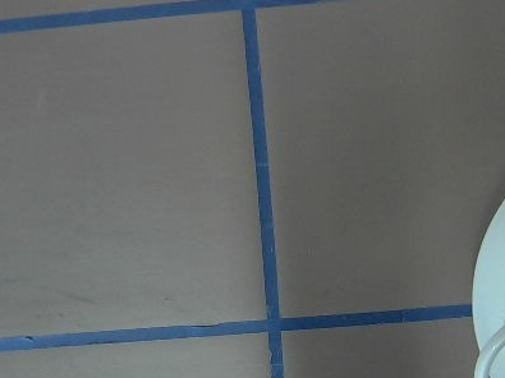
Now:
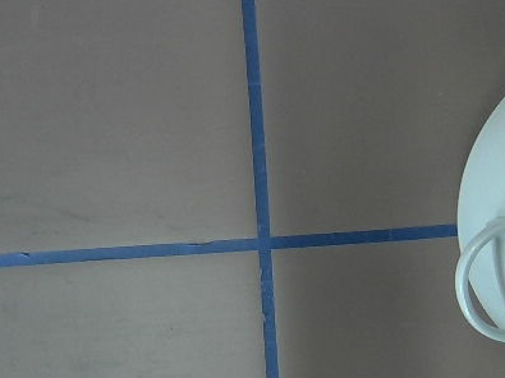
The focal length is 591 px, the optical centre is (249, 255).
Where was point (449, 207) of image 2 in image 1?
[463, 287]
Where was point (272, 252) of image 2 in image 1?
[282, 334]
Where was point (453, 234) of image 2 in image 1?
[467, 315]
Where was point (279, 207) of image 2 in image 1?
[288, 289]
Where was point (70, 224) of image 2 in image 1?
[75, 307]
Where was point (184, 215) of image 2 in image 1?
[191, 297]
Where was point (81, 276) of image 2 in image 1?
[85, 360]
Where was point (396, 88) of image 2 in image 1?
[407, 169]
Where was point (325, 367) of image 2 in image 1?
out of view
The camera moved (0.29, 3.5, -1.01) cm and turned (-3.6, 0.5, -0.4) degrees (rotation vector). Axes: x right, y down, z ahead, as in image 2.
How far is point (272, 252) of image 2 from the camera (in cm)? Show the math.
In image 1: (282, 334)
Lens distortion: small
With the camera's turn undone = (282, 334) rotated by (3.6, -0.5, 0.4) degrees = (276, 297)
Shift in y = 297 - 252 = 45 px
Pixels from centre = 297 - 255 = 42 px
Depth = (focal length * move down - pixels from centre * move ahead) / shift = (591 * 3.5 - 42 * (-1.01)) / 45 = (2068.5 - (-42.42)) / 45 = 2110.92 / 45 = 46.9 cm
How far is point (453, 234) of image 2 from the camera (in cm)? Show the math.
In image 1: (467, 315)
Lens distortion: small
With the camera's turn undone = (467, 315) rotated by (3.6, -0.5, 0.4) degrees = (460, 279)
Shift in y = 279 - 234 = 45 px
Pixels from centre = 279 - 255 = 24 px
Depth = (focal length * move down - pixels from centre * move ahead) / shift = (591 * 3.5 - 24 * (-1.01)) / 45 = (2068.5 - (-24.24)) / 45 = 2092.74 / 45 = 46.5 cm
